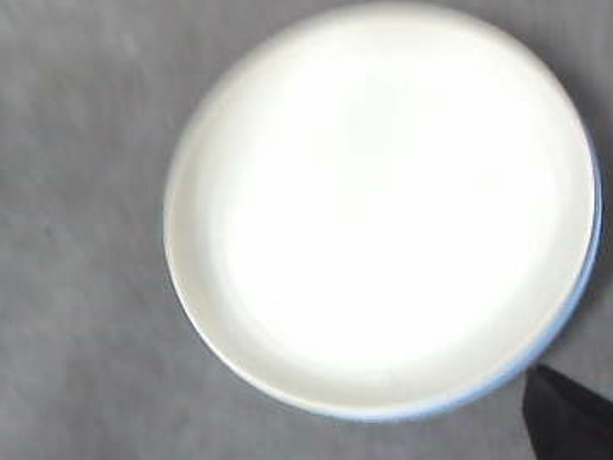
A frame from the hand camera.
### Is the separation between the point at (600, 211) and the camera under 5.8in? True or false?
False.

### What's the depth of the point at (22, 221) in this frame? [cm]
Roughly 47.0cm from the viewpoint.

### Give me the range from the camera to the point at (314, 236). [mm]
I'd estimate 395mm.

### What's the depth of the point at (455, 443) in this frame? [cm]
Somewhere near 35.2cm.

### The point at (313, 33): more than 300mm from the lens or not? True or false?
True.

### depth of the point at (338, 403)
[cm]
About 34.7cm from the camera.

